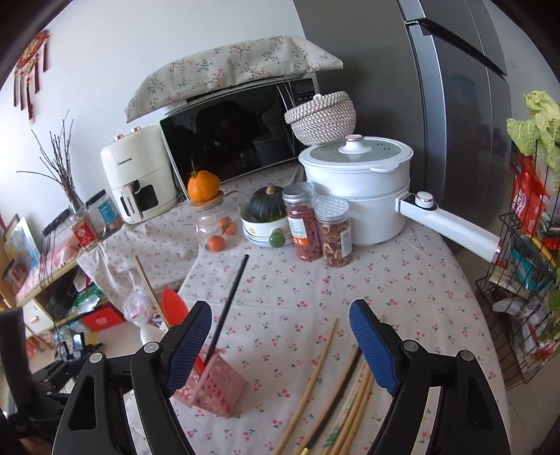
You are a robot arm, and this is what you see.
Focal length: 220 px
When the point at (169,167) and the point at (460,281) are compared by camera distance, the farther is the point at (169,167).
Ranking the point at (183,258) and the point at (372,355) by depth, the farther comes out as the point at (183,258).
Out of the point at (370,401) and the point at (453,195), closest to the camera is the point at (370,401).
From the lens, the point at (348,132) is about 42 centimetres away.
Taking depth into account, the point at (169,167) and the point at (372,355) are 73 centimetres apart.
